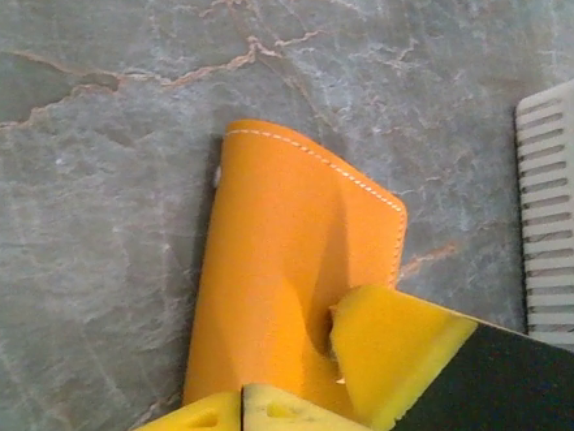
[INFO] the spot at pixel [242, 287] depth beyond the spot at pixel [103, 397]: 23mm.
[INFO] straight-line distance the spot at pixel [242, 287] to the spot at pixel [113, 168]: 45mm.
[INFO] depth reading for the spot at pixel [566, 33]: 433mm.
[INFO] real distance the spot at pixel [547, 3] to the spot at pixel [103, 397]: 431mm.
[INFO] the spot at pixel [395, 429] camera depth: 118mm.
[INFO] the spot at pixel [457, 419] camera range: 113mm.
